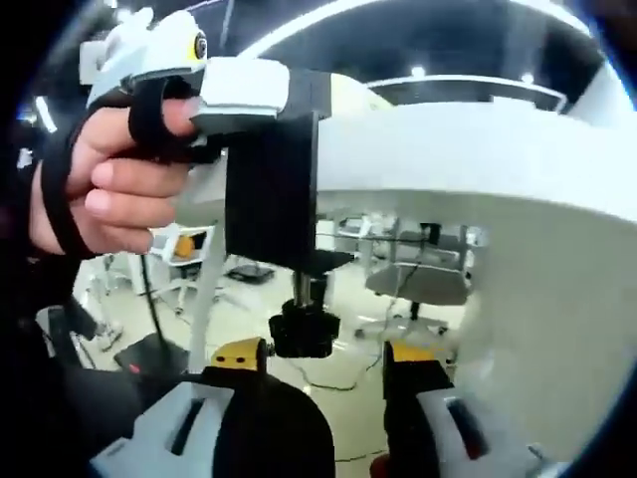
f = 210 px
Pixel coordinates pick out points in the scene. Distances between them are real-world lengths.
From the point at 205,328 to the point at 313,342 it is 70.1 centimetres.
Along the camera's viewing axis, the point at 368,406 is 63.1 centimetres out.
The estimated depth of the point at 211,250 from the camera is 59.0 centimetres.
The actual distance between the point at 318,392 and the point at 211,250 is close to 71.1 centimetres.
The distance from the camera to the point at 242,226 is 8.1 centimetres.
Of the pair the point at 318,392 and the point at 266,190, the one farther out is the point at 318,392.
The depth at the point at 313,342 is 8.9 centimetres.
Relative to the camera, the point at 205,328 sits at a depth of 59.1 centimetres.
